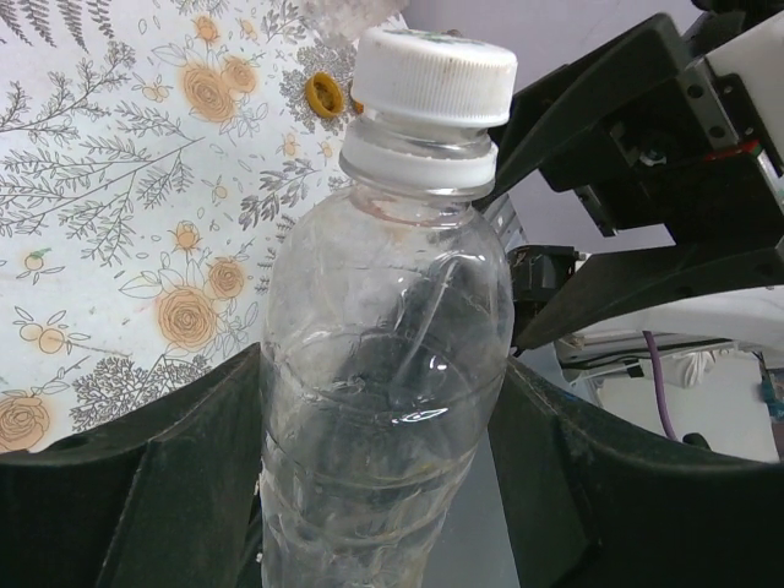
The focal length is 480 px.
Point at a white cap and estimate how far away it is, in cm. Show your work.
Position in the image: (434, 79)
Edge pixels: (355, 65), (512, 91)
Span in the image = sqrt((512 - 355)^2 + (91 - 65)^2) = 159 px
Real span: about 3.1 cm
Depth = focal length * real span / span in the image = 480 * 3.1 / 159 = 9.4 cm
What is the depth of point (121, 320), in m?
0.28
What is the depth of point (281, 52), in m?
0.43
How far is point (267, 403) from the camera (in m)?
0.12
